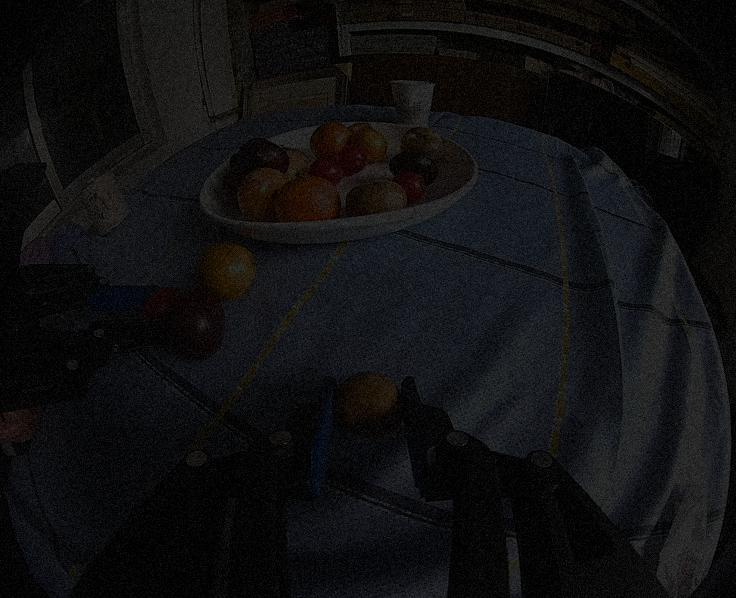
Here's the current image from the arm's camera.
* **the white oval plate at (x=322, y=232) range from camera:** 16.0 cm
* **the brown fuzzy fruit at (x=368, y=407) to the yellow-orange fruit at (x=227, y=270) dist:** 11.4 cm
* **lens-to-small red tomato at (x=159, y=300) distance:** 14.4 cm
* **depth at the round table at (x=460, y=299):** 16.5 cm
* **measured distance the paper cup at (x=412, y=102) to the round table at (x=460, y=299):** 37.3 cm
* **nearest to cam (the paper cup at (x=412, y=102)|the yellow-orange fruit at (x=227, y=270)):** the yellow-orange fruit
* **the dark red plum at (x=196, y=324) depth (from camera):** 13.0 cm
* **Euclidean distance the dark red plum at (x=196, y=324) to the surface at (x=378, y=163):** 24.8 cm
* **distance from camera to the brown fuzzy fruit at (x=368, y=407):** 10.3 cm
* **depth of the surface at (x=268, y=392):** 13.4 cm
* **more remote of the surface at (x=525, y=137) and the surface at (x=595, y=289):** the surface at (x=525, y=137)
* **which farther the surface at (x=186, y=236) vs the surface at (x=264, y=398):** the surface at (x=186, y=236)
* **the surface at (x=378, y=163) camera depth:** 27.9 cm
